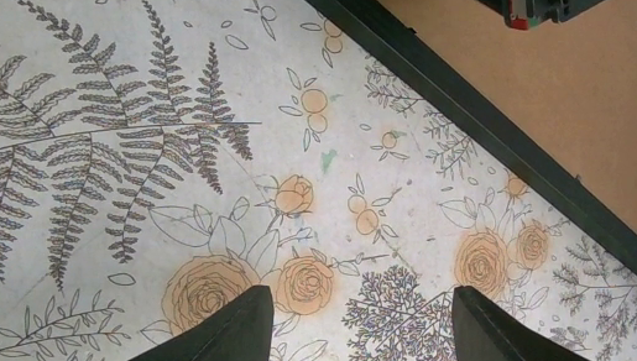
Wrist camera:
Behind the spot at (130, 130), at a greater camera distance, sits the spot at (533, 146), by 9 cm.
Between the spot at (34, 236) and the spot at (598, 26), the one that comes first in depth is the spot at (34, 236).
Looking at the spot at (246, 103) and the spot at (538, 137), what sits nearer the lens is the spot at (246, 103).
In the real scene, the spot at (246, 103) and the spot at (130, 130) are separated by 5 cm, point to point.
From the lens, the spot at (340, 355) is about 24 cm away.
